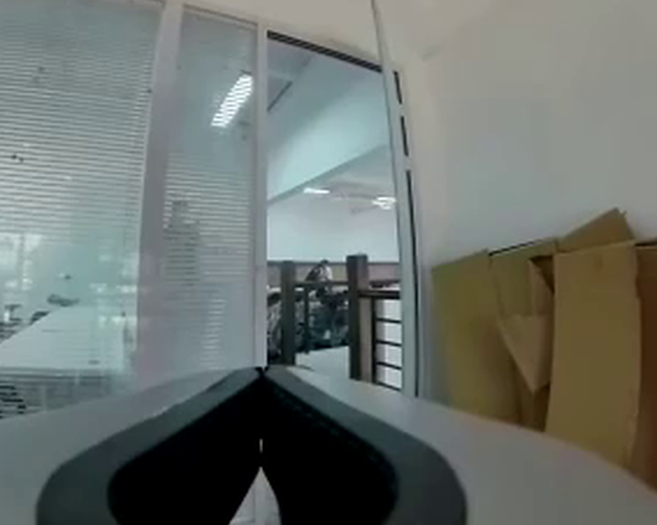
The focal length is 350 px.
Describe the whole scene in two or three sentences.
A dark gripper points into the view from the bottom of the photo, in a room with white walls and glass panels with blinds on the left. Pieces of brown cardboard lean against the wall on the right. Through an opening in the middle, there is a dark railing and a larger room with ceiling lights.
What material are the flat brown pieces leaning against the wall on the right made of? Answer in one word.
Cardboard
Camera-to-pixel column 265, row 182 range (m)? Tell me briefly.
Maybe 1.36 meters.
dist the spot at column 210, row 207 to pixel column 22, row 131 (m)? Tell me briefly.
~0.73 meters
Please report the distance between the lens and the spot at column 210, row 207. Give it in m. Tell me briefly.
Roughly 1.24 meters.
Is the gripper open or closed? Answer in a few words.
Closed, with fingertips touching
